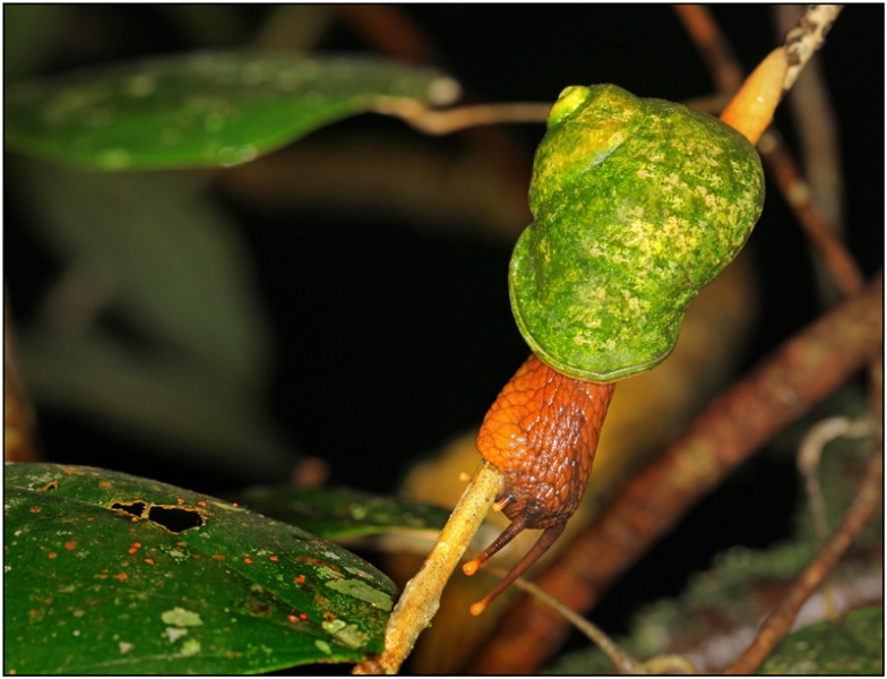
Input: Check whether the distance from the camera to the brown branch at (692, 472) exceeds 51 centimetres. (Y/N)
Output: N
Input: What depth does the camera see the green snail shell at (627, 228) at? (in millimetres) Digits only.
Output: 154
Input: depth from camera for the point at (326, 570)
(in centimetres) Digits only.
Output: 15.6
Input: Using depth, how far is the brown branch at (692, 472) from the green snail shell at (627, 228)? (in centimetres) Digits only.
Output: 9.5
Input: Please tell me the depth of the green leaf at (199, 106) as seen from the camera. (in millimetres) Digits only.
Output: 230
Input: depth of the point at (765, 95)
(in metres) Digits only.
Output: 0.160
